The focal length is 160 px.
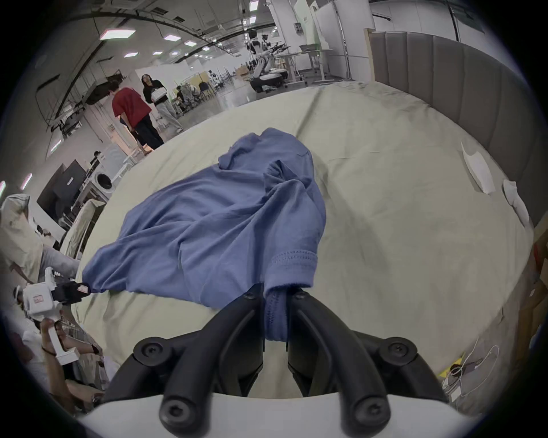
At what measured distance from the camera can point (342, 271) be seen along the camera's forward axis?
6.97 inches

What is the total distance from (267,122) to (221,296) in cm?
52.5

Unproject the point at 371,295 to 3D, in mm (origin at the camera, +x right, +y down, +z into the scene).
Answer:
(111, 86, 149)

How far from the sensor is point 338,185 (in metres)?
0.25

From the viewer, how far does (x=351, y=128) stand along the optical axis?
0.34 meters

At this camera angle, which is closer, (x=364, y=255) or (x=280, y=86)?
(x=364, y=255)

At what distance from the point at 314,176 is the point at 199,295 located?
0.867 ft

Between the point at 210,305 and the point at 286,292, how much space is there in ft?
0.45

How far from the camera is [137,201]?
470mm

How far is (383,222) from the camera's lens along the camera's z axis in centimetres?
19.4

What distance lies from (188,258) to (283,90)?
3.54 m

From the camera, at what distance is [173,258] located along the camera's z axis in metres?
0.24

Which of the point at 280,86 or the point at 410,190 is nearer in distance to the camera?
the point at 410,190

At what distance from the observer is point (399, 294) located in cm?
13.7

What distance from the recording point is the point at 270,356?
14.0cm

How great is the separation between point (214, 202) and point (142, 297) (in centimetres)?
24.7

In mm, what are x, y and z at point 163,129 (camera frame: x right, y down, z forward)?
(-4158, -3382, 4600)

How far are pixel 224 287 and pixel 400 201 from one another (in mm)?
278

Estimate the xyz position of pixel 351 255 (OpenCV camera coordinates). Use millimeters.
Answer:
(96, 45, 184)

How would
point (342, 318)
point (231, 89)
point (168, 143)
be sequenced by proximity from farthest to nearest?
point (231, 89)
point (168, 143)
point (342, 318)

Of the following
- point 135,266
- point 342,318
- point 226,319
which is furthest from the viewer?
point 135,266

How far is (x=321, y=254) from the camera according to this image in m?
0.20

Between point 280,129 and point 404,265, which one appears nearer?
point 404,265
